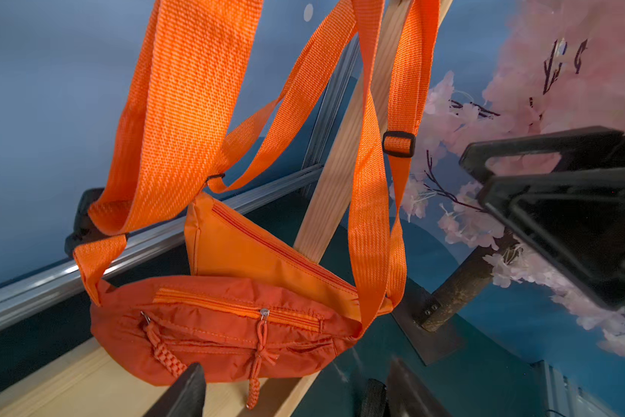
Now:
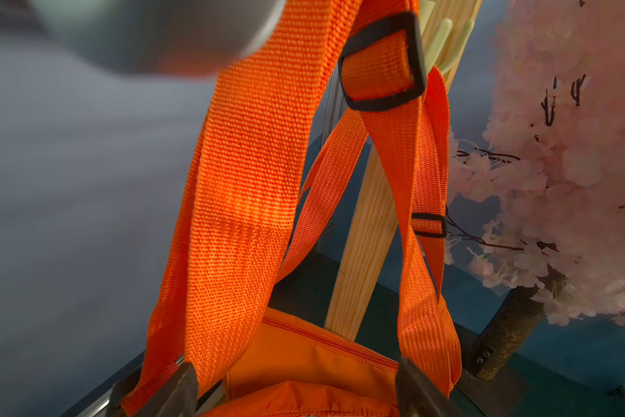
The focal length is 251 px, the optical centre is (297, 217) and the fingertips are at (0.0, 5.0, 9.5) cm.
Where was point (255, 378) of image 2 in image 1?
[220, 273]
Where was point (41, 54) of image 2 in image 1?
out of view
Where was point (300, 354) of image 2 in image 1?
[266, 265]
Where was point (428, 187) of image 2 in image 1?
[405, 102]
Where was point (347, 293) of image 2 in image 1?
[318, 215]
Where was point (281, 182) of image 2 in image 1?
out of view
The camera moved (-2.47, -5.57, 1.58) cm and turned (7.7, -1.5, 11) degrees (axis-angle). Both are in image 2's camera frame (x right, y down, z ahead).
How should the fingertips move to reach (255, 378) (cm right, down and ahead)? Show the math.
In image 1: (220, 273)
Lens distortion: small, but non-square pixels can throw off triangulation
Depth ≈ 30.7 cm
Right of the camera ≈ -5.1 cm
Down from the camera ≈ 18.3 cm
Offset = (right, down, depth) - fingertips = (-5.1, 18.3, 30.7) - (0.0, 5.0, 9.5) = (-5.1, 13.3, 21.2) cm
Is that point where the fingertips would close? no
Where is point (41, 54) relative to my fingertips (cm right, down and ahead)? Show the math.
In image 1: out of view, so can't triangulate
Depth ≈ 18.4 cm
Right of the camera ≈ -18.7 cm
Down from the camera ≈ -11.3 cm
Offset = (right, down, depth) - fingertips = (-18.7, -11.3, 18.4) - (0.0, 5.0, 9.5) = (-18.7, -16.3, 8.9) cm
Is that point where the fingertips would close? no
